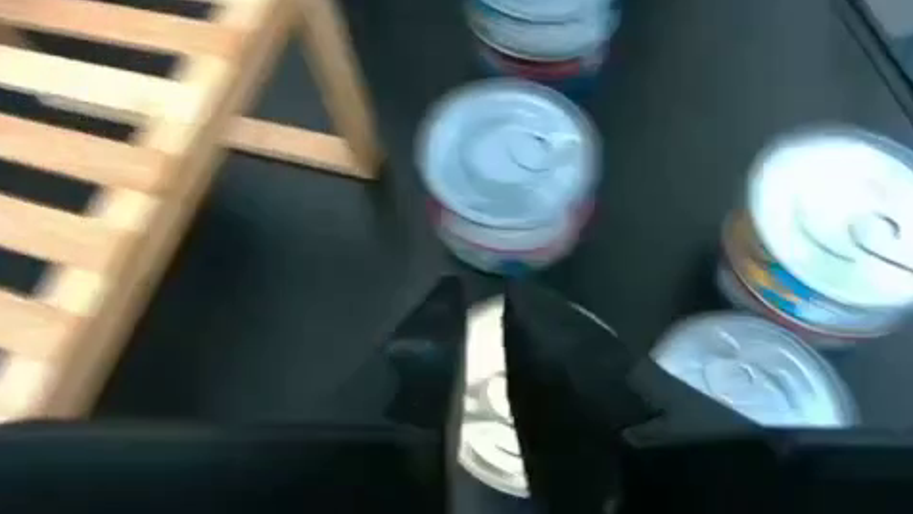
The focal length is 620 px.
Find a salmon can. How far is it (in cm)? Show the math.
Location: (850, 234)
Edges: (807, 336), (899, 143)
Span in the image = √((899 - 807)² + (336 - 143)²) = 214 px
True span ≈ 9.3 cm
Depth = focal length × true span / span in the image = 620 × 9.3 / 214 = 26.9 cm
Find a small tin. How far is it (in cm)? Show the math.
Location: (509, 144)
Edges: (507, 79), (507, 273)
Span in the image = 273 - 79 = 194 px
True span ≈ 10.1 cm
Depth = focal length × true span / span in the image = 620 × 10.1 / 194 = 32.3 cm
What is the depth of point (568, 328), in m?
0.08
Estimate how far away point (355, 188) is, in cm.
37.6
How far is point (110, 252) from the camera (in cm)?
17.9
